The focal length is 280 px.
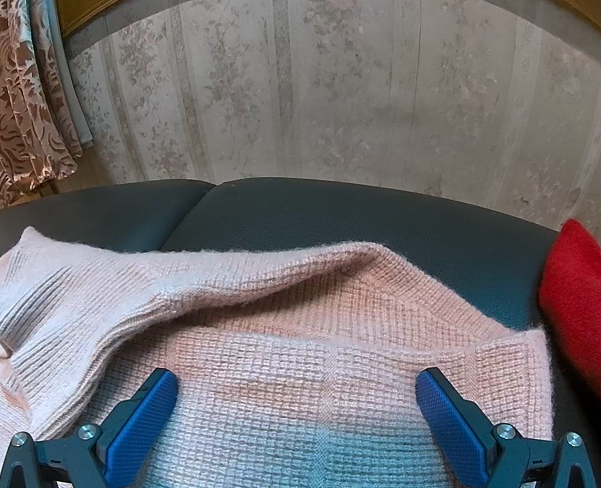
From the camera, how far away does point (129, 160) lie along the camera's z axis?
0.515 meters

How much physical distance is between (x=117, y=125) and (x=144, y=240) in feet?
1.479

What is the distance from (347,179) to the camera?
1.507 feet

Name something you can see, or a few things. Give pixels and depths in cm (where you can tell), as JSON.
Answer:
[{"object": "pink knit sweater", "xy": [297, 379]}, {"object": "dark sofa seat", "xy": [344, 222], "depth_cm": 18.9}]

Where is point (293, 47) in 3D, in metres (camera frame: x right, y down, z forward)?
(-0.008, -0.286, 0.336)

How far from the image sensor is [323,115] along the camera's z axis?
0.398 meters

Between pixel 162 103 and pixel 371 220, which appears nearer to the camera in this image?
pixel 371 220

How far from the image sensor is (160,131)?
0.461m

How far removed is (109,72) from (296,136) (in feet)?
1.307

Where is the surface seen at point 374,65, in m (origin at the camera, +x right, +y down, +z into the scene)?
(0.103, -0.255, 0.333)

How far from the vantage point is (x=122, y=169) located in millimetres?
532

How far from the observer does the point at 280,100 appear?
0.395 metres

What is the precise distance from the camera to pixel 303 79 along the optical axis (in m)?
0.367

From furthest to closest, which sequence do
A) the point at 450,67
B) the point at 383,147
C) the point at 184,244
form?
the point at 383,147, the point at 450,67, the point at 184,244

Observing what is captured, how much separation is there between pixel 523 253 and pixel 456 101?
28.3 cm

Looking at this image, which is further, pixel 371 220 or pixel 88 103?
pixel 88 103

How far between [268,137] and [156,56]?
0.257m

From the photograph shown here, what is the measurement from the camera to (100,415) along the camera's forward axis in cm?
8.2
